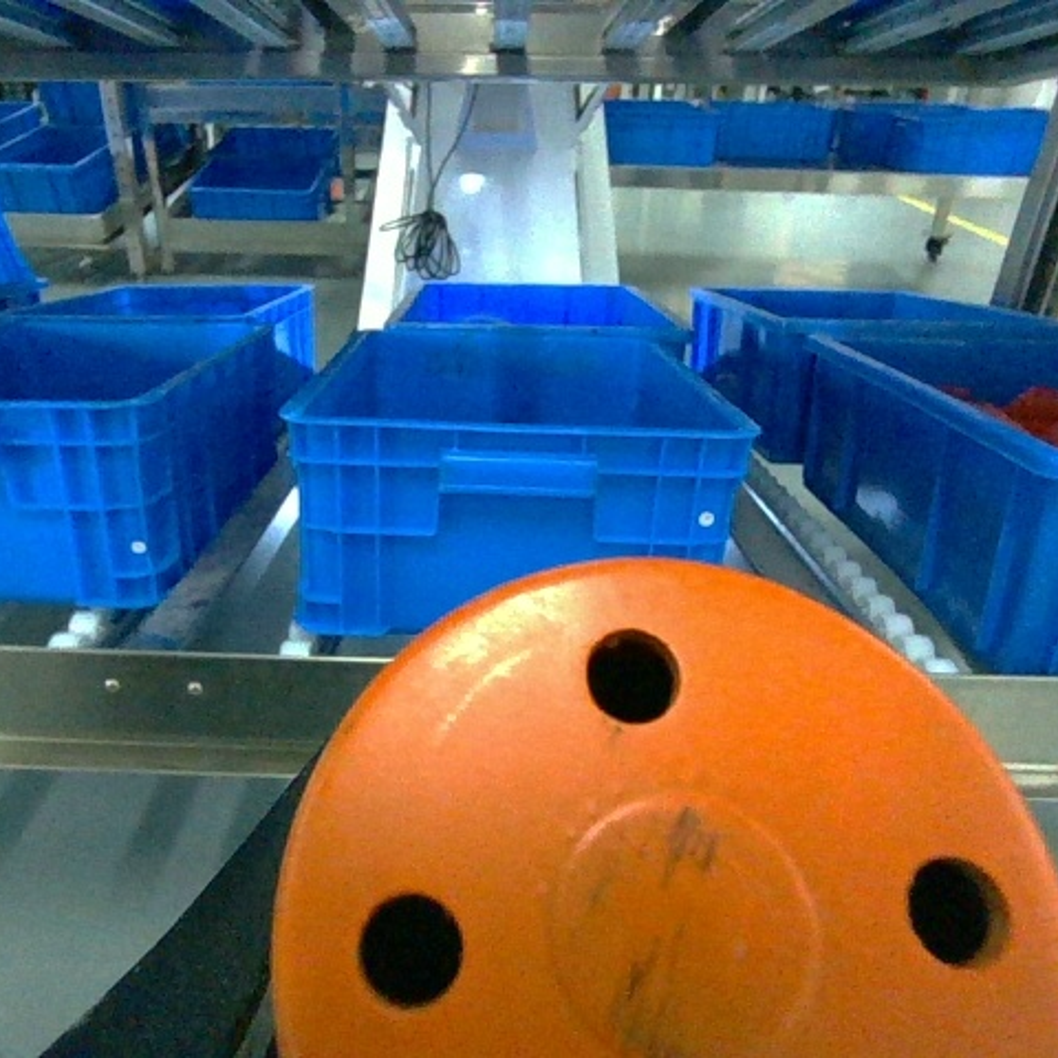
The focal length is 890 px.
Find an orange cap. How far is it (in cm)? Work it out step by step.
Position in the image: (679, 847)
Endpoints: (300, 808), (1028, 808)
Apparent span = 1028 − 300 = 728 px
Actual span ≈ 5.9 cm
Distance = focal length × actual span ÷ apparent span = 890 × 5.9 ÷ 728 = 7.2 cm
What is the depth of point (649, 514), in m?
0.608
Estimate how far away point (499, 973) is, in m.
0.066
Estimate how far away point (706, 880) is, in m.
0.068
